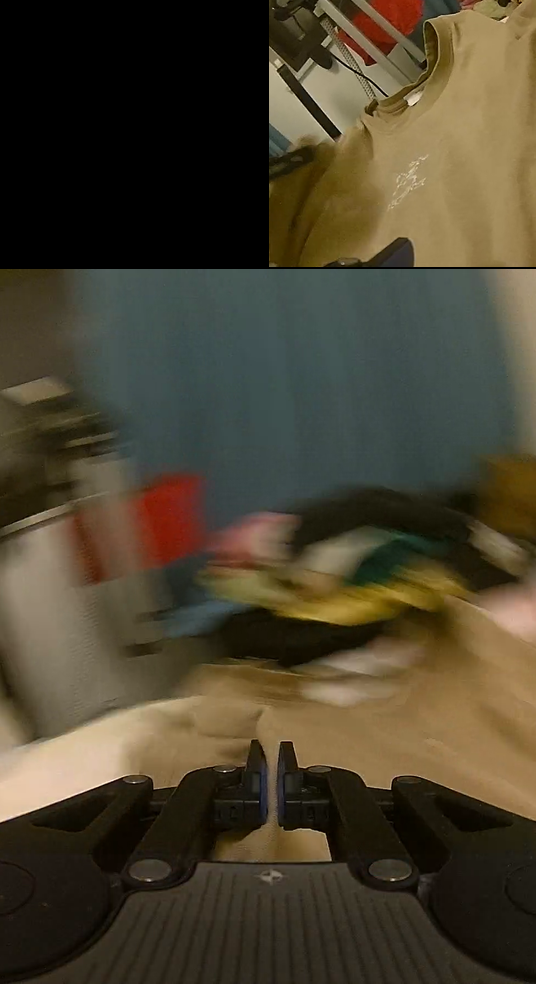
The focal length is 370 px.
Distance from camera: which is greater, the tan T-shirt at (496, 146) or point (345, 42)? point (345, 42)
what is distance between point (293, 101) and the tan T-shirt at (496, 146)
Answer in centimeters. 171 centimeters
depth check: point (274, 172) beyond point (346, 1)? no
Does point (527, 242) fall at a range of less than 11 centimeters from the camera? no
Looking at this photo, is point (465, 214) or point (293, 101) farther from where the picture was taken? point (293, 101)
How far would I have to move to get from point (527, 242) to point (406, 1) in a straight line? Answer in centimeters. 105 centimeters
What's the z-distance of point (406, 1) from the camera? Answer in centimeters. 113 centimeters
